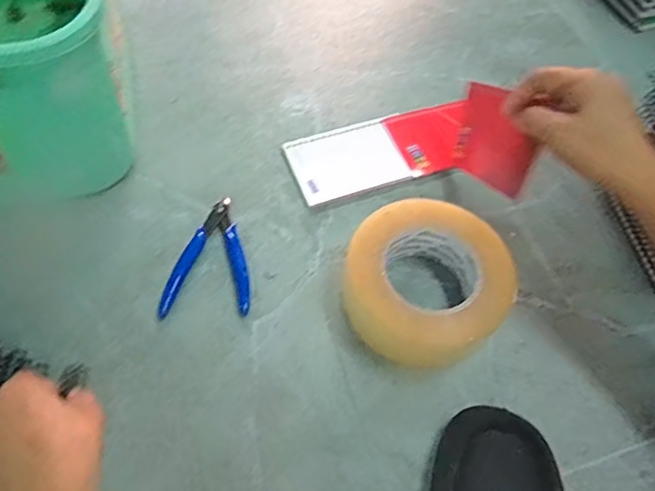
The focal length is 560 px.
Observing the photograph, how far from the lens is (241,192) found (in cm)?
53.6

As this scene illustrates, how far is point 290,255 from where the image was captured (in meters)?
0.51

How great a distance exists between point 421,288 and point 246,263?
0.16 meters

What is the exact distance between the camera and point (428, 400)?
44.6 centimetres

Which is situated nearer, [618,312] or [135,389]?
[135,389]

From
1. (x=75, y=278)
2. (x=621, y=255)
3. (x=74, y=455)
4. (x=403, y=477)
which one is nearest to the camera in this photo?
(x=74, y=455)

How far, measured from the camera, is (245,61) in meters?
0.63

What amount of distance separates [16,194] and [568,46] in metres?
0.64

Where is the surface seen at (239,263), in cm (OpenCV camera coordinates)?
(-7.9, 1.6, 49.6)

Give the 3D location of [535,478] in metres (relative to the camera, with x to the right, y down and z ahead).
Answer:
(0.148, 0.166, 0.408)

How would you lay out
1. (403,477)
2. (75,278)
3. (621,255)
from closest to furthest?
(403,477), (75,278), (621,255)

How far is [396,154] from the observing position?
564 mm

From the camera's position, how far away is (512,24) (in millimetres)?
695

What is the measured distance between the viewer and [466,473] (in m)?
0.42

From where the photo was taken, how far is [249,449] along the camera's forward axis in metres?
0.42

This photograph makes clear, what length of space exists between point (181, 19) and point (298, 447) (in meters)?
0.51

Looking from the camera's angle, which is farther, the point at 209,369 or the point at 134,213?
the point at 134,213

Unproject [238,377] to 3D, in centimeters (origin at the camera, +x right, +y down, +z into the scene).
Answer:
(-7.2, 10.6, 44.8)

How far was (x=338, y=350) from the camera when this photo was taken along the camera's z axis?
0.46 m

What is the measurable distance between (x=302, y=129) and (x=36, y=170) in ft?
0.84

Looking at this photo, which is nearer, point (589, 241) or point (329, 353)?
point (329, 353)

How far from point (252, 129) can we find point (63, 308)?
0.25m

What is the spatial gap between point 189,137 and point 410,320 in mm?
296
